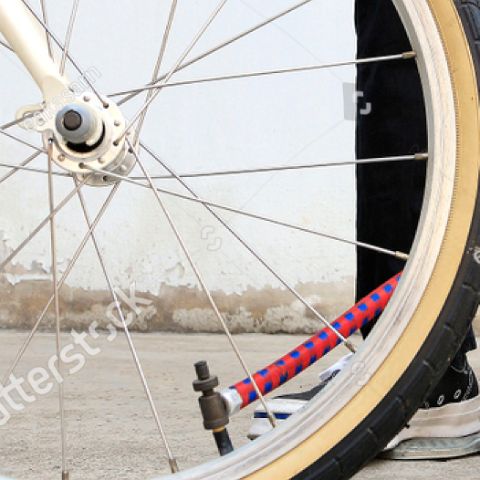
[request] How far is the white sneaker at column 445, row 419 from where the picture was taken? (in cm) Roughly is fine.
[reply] 101 centimeters
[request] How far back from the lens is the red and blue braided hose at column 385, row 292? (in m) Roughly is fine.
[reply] 0.93 meters
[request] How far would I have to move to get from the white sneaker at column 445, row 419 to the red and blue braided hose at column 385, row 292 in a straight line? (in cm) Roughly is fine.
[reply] 15 centimeters
